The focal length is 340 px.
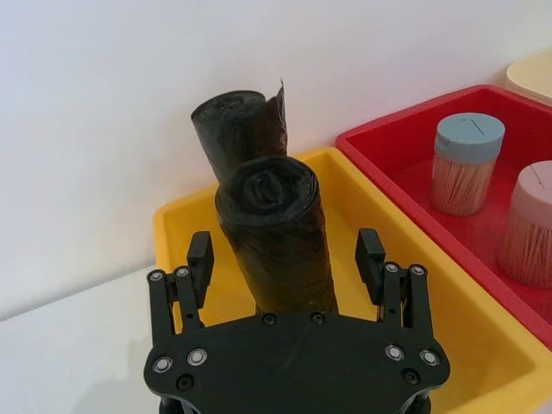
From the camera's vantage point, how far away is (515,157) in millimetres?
341

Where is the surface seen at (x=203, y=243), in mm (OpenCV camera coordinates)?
(-35, 17, 166)

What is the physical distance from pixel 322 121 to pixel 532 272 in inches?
8.39

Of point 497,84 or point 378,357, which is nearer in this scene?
point 378,357

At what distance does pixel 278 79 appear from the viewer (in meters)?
0.29

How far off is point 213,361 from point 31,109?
0.762 ft

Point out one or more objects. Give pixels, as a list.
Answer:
- garbage bag (278, 228)

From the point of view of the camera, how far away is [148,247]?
0.33m

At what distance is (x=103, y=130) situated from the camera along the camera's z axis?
26.0cm

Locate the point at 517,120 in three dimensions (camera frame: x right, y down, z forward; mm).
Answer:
(235, -85, 326)

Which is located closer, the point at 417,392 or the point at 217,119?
the point at 417,392

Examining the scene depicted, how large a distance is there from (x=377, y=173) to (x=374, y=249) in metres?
0.14

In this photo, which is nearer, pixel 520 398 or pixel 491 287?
pixel 520 398

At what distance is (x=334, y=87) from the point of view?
0.32m

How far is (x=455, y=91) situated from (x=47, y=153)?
398 mm

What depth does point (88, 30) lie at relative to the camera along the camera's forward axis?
0.735ft

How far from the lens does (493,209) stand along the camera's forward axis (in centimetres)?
32.2

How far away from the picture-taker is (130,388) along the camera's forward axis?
24.7 centimetres
